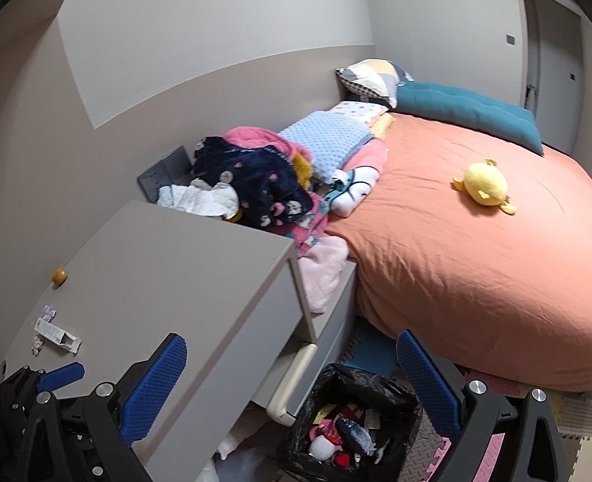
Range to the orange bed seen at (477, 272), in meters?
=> roughly 0.570 meters
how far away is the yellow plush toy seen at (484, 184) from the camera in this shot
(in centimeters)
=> roughly 68.5 centimeters
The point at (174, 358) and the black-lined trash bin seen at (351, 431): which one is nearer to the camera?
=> the point at (174, 358)
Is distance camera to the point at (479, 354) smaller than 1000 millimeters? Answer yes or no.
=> yes
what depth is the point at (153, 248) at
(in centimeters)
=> roughly 38.7 centimeters
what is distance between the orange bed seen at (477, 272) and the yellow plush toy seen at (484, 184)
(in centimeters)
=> roughly 33.7 centimeters
